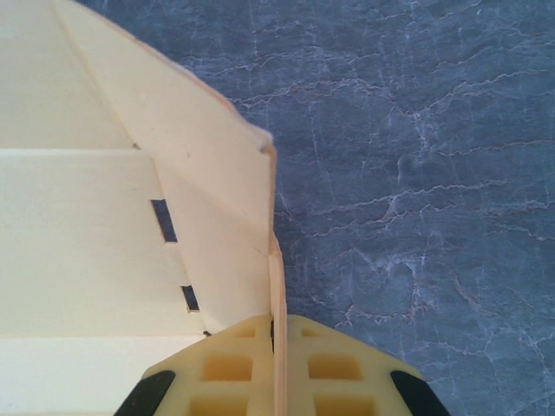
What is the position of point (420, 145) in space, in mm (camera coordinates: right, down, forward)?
(70, -30, 170)

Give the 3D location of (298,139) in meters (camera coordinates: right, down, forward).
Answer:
(0.009, -0.033, 0.169)

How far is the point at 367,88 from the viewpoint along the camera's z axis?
0.562ft

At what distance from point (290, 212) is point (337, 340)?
9.5 centimetres

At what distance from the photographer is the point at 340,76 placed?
17.2cm

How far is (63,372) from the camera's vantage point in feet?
0.53

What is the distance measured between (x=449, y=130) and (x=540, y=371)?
0.12 meters

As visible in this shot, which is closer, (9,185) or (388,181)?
(9,185)

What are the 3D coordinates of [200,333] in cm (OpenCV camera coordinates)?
(-3.8, 6.1, 16.0)

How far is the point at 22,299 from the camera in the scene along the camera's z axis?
155 mm

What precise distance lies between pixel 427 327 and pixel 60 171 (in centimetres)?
17.9

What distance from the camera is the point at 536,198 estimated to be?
16.9 centimetres

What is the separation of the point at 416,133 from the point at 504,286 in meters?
0.09

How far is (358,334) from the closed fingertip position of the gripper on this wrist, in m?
0.08

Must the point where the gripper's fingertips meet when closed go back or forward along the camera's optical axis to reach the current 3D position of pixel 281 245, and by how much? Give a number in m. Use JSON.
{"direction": "forward", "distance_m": 0.072}

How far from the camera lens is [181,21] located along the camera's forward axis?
0.17 metres

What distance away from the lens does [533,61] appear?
0.570 ft

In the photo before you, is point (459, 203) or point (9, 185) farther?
point (459, 203)

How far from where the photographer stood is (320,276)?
164mm

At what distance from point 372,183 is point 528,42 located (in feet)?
0.37

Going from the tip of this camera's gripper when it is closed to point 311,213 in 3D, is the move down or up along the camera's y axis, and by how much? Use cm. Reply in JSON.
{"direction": "up", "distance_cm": 3.1}

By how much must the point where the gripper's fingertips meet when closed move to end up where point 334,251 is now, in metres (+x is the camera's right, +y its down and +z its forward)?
(0.026, -0.012, 0.072)

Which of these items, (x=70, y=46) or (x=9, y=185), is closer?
(x=9, y=185)

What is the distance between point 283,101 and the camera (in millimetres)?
170

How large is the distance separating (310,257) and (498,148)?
0.362 feet
